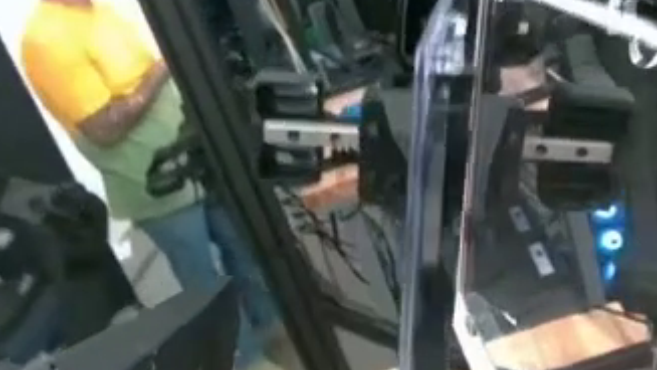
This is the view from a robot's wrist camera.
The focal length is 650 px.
Measured from the camera, the surface at [179, 79] is 0.567m away.
The surface at [320, 350] appears at a camera distance of 0.651m.
The depth of the surface at [250, 167] is 0.599m.
Along the optical axis, the surface at [366, 310] is offset behind the surface at [165, 25] by 0.099m.
